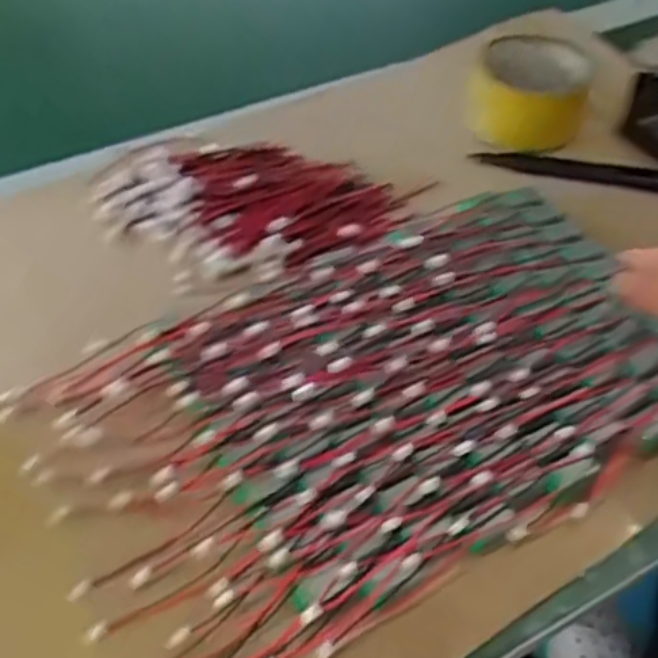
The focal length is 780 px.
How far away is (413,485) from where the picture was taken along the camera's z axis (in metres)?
0.37

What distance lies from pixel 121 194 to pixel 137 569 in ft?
0.87

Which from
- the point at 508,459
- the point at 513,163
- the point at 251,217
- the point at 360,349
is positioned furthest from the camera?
the point at 513,163

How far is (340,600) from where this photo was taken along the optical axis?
337 mm

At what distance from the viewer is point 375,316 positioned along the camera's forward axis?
0.44m

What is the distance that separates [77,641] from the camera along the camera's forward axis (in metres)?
0.34

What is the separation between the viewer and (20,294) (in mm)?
480

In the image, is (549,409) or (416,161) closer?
(549,409)

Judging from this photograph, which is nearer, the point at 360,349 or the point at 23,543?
the point at 23,543

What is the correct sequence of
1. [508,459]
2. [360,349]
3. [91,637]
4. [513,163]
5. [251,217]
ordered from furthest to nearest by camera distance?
[513,163], [251,217], [360,349], [508,459], [91,637]

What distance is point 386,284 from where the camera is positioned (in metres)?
0.46

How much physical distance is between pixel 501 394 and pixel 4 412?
0.26m

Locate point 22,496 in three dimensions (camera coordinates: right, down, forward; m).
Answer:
(-0.148, 0.081, 0.383)

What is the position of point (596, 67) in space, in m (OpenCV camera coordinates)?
(0.203, -0.199, 0.594)

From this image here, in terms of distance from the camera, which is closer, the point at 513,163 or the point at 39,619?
the point at 39,619

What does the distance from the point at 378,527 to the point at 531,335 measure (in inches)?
5.86

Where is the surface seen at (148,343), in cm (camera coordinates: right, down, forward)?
(-9.7, 0.8, 42.7)

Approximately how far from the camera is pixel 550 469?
1.240 feet

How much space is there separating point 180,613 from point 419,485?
0.12 meters

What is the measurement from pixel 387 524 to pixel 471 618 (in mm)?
60

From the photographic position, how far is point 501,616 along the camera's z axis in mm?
360

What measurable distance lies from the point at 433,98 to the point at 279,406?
289 mm

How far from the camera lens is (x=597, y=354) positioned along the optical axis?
423 millimetres
